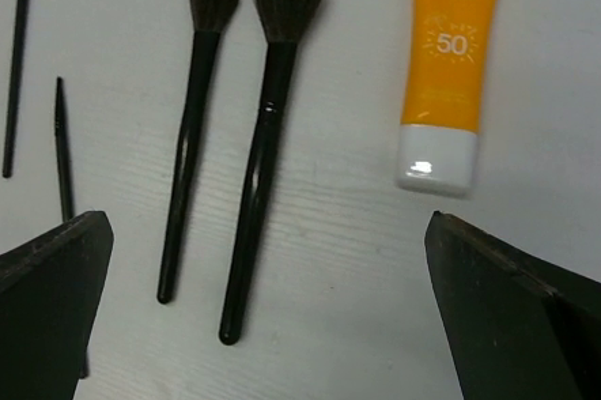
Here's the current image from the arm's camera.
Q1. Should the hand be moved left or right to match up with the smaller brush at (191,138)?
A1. Left.

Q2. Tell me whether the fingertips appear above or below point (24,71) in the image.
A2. Below.

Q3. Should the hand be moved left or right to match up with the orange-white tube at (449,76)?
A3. Right.

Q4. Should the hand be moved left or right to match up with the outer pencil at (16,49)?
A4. Left.

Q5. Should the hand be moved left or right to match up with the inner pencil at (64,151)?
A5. Left.

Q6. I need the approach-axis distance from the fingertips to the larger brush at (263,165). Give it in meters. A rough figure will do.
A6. Approximately 0.08 m.

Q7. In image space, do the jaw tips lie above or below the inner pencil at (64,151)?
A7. Below.

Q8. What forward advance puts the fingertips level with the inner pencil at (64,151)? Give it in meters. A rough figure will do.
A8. Approximately 0.11 m.

